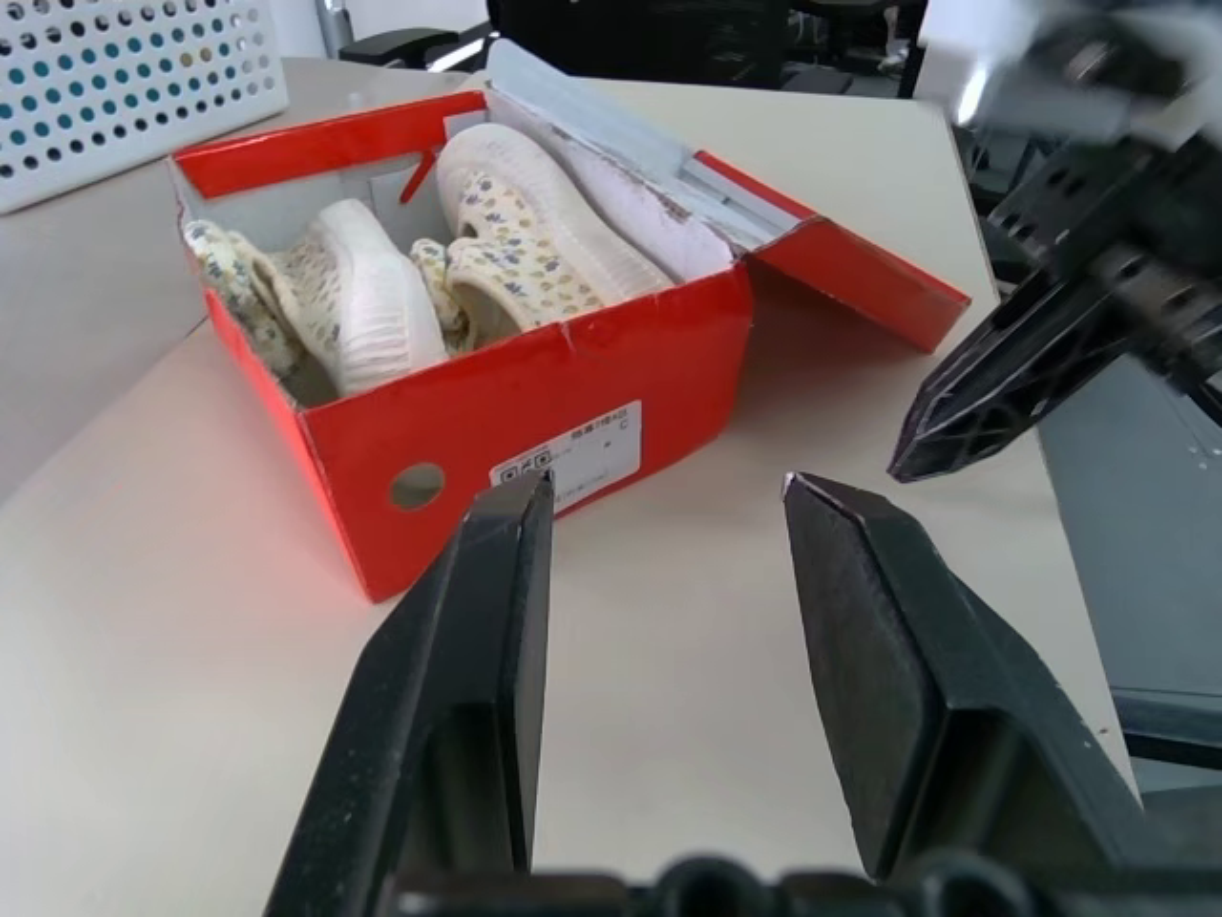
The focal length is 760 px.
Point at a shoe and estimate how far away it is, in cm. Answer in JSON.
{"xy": [354, 300], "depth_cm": 24.3}
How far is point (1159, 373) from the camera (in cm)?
18.0
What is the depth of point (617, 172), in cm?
28.5
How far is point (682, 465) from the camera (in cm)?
27.3
